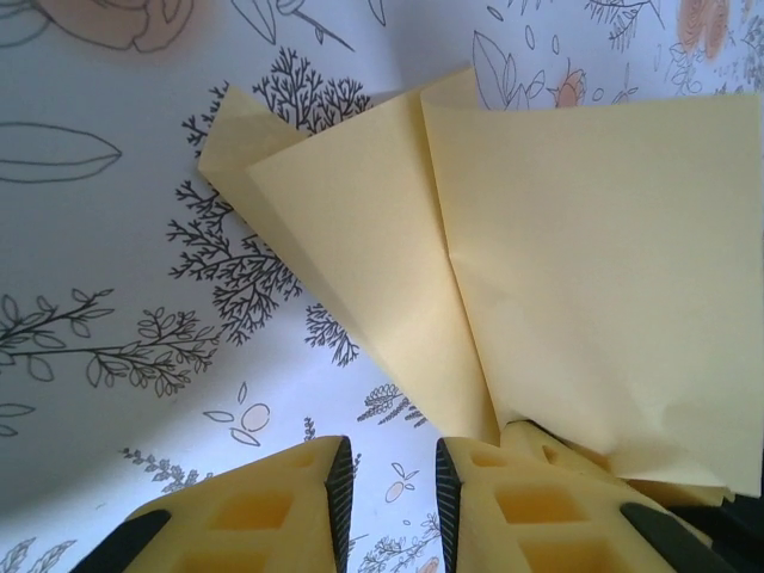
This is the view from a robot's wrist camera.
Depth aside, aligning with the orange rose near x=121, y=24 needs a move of four centimetres to the left and eight centimetres up.
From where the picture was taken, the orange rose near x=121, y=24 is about seven centimetres away.
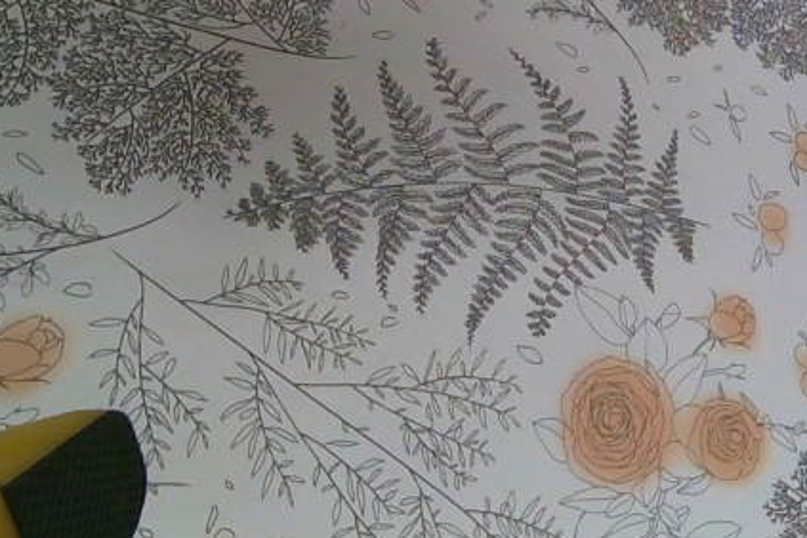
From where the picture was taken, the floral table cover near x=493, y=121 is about twenty-six centimetres away.
